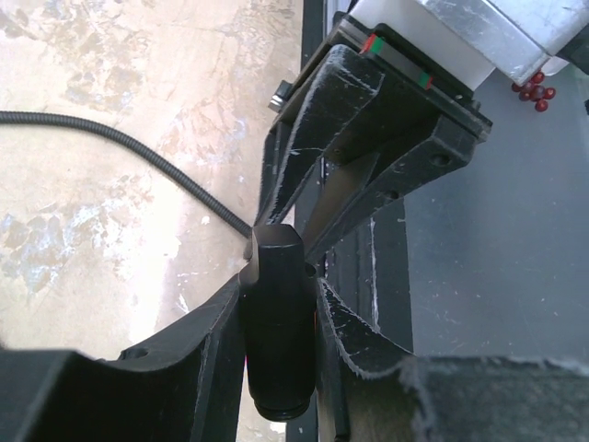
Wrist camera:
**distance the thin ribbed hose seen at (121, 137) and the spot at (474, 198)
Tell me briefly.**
The distance is about 0.487 m.

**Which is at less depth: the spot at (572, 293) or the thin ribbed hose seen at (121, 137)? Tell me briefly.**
The thin ribbed hose seen at (121, 137) is closest.

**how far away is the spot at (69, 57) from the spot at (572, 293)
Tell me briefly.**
About 0.757 m.

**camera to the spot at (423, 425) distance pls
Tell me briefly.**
The camera is 0.029 m from the spot at (423, 425).

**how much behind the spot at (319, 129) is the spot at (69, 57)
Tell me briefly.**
Estimated 0.301 m.

